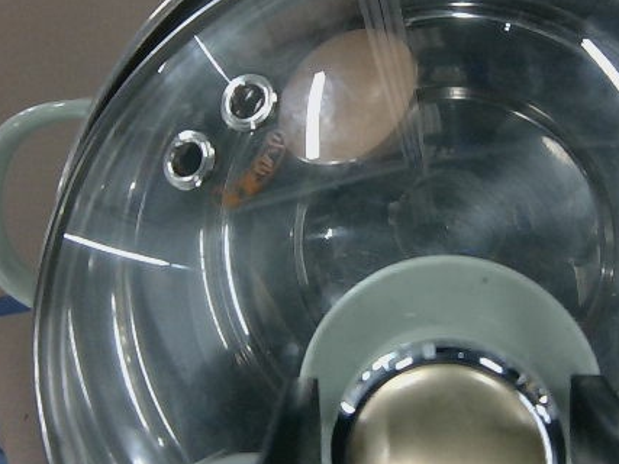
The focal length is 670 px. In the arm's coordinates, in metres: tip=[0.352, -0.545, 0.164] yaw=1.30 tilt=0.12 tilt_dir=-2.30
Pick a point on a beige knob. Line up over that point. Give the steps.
Beige knob: pixel (448, 435)
Where the gripper would land: (444, 415)
Error right in the image ≈ 0.003 m
Error up in the image ≈ 0.006 m (measured parallel to the ground, though from here the point appears below the landing spot)
Image right, in the arm's axes = (cos(yaw), sin(yaw)) = (cos(1.30), sin(1.30)) = (0.267, 0.964)
Image up, in the arm's axes = (-sin(yaw), cos(yaw)) = (-0.964, 0.267)
Move = error right · image right + error up · image up = 0.003 · (0.267, 0.964) + 0.006 · (-0.964, 0.267) = (-0.005, 0.004) m
Goal = tip + move = (0.352, -0.545) + (-0.005, 0.004) = (0.347, -0.541) m
Distance to move = √((-0.005)² + 0.004²) = 0.006 m
Lined up before the move (within 0.02 m)? 0.006 < 0.02, so yes
